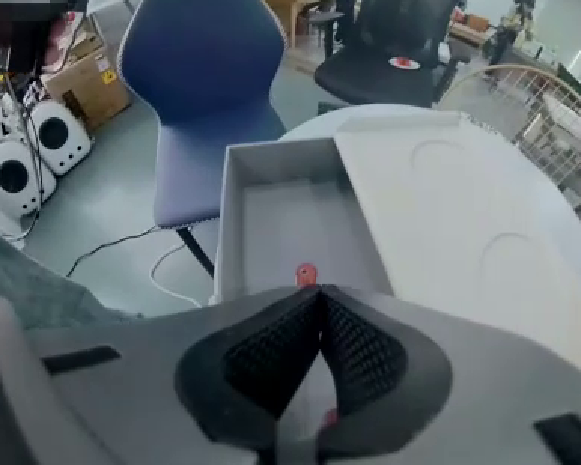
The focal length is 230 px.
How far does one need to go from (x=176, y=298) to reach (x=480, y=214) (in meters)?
0.974

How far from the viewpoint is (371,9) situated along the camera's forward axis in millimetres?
714

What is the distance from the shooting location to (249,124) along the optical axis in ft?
2.143

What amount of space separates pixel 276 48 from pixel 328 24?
396 millimetres

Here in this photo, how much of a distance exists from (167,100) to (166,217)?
370mm

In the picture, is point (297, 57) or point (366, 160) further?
point (297, 57)

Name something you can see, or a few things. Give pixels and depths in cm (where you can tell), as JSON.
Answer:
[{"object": "utility knife", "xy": [306, 276]}, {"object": "box", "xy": [276, 209], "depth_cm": 21.8}]

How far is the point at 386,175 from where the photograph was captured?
0.159 m

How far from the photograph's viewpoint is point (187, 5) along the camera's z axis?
38.8 centimetres

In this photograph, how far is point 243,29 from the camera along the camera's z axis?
45.9cm

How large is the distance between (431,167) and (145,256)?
1.097m

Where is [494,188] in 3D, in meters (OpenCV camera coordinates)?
(0.174, -0.028, 0.147)

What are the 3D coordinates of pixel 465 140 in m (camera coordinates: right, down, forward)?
(0.170, -0.082, 0.168)

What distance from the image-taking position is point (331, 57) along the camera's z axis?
0.820m

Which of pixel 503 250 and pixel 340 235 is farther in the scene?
pixel 340 235

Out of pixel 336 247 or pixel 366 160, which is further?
pixel 336 247

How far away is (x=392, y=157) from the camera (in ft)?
0.539

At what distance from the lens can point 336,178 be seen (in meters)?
0.226
